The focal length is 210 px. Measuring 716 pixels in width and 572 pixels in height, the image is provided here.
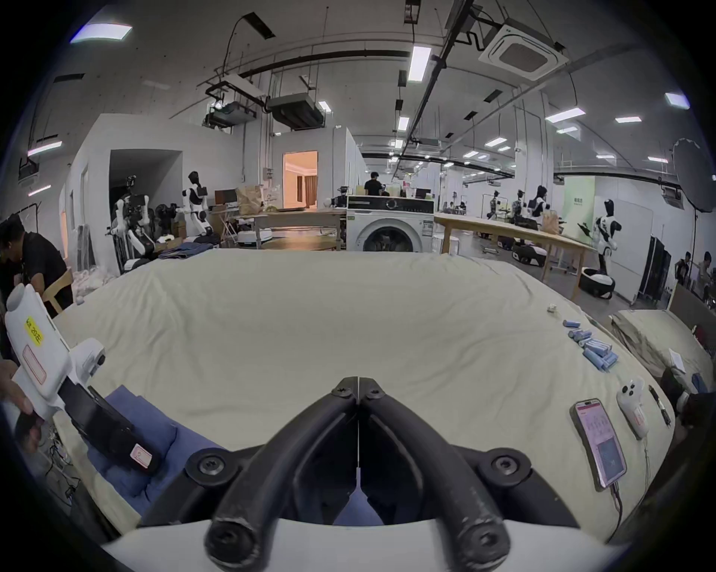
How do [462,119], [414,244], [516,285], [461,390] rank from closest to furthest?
1. [461,390]
2. [516,285]
3. [414,244]
4. [462,119]

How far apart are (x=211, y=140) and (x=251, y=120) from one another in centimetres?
133.5

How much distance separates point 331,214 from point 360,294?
1130 millimetres

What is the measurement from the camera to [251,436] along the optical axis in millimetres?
181

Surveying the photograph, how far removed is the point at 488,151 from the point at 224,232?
882.7 centimetres

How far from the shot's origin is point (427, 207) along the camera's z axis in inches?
50.31

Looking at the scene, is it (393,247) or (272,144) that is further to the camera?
(272,144)

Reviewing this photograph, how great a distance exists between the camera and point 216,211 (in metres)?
3.870

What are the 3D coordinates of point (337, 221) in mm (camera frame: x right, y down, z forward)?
(-154, -486, 1544)

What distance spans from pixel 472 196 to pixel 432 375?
8.051 meters

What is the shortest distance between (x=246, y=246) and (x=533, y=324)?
167.00 inches

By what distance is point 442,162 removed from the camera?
6429mm

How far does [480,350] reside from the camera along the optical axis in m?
0.328

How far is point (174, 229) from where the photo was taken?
11.059 ft

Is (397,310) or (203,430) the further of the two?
(397,310)

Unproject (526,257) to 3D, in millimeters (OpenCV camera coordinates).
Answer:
(3114, -524, 3090)

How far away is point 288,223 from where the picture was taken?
153.4 cm

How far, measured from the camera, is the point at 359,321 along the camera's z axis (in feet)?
1.383

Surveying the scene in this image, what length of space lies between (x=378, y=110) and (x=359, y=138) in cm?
138.2

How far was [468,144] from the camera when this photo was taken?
6276 mm

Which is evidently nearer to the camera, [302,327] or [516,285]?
[302,327]

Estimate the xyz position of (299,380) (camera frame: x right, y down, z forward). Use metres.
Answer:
(-0.083, 0.133, 0.272)

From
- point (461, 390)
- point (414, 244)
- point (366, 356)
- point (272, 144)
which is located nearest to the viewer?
point (461, 390)
